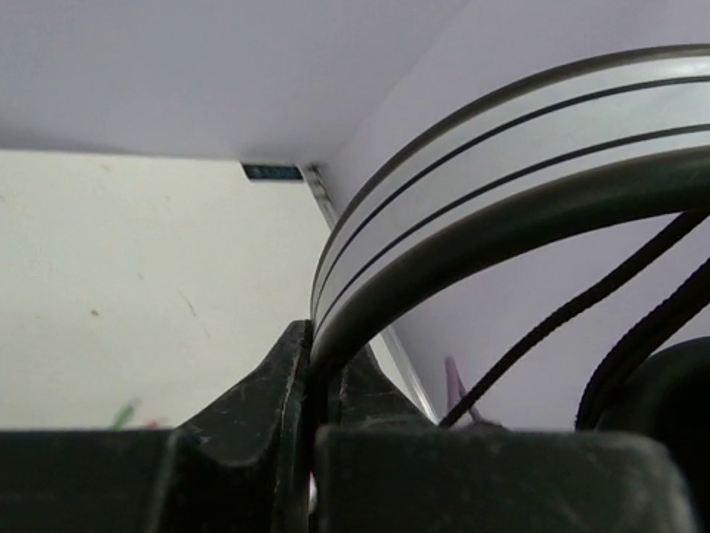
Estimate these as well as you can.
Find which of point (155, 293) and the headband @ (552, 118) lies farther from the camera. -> Point (155, 293) is more distant.
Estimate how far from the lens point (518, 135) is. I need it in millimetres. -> 95 mm from the camera.
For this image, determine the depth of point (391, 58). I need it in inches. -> Close to 32.5 in.
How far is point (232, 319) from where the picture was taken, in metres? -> That's 0.716 m.
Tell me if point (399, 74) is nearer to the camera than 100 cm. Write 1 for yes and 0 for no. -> 1
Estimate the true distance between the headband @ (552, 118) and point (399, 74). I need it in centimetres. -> ~81.6 cm
